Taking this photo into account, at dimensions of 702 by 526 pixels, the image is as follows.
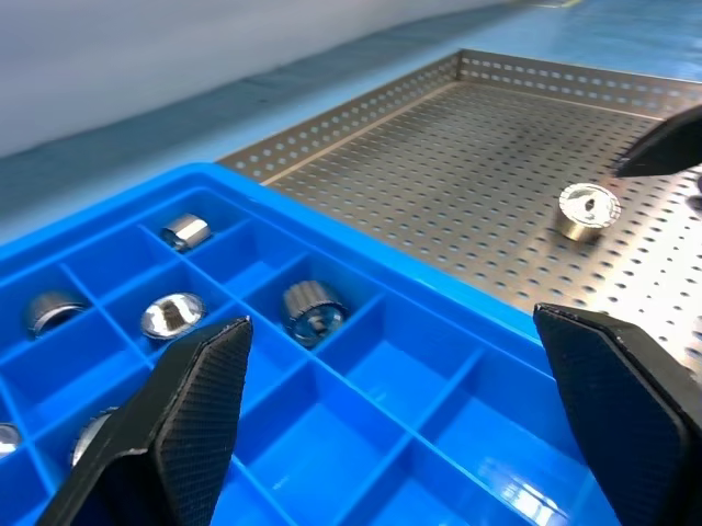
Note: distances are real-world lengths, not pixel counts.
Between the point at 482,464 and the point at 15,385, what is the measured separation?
226 millimetres

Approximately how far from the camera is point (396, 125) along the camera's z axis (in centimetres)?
48.7

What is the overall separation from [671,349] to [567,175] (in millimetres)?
194

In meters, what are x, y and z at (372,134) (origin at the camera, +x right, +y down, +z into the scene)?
(0.023, -0.144, 0.475)

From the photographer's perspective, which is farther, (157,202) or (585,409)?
(157,202)

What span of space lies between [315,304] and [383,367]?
0.161 ft

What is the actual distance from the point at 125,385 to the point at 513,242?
26.2 cm

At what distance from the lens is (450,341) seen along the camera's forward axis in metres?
0.201

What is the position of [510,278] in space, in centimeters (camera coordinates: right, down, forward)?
(10.4, 0.9, 28.3)

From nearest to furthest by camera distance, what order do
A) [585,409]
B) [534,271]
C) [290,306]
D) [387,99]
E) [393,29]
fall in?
[585,409], [290,306], [534,271], [387,99], [393,29]

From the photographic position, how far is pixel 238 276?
29.3 centimetres

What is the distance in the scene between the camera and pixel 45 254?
25.5 centimetres

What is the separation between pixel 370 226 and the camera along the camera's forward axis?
0.339m

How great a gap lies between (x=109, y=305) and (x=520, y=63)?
53.9 cm

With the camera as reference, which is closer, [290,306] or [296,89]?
[290,306]

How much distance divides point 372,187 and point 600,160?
0.216 metres

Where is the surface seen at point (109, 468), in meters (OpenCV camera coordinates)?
(-0.033, 0.028, 0.059)

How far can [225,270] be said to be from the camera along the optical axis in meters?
0.285

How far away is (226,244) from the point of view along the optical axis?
279 mm

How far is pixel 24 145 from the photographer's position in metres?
0.481

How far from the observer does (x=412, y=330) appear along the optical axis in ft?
0.710

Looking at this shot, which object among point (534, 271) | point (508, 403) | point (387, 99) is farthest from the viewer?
point (387, 99)

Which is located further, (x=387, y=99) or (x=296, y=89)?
(x=296, y=89)
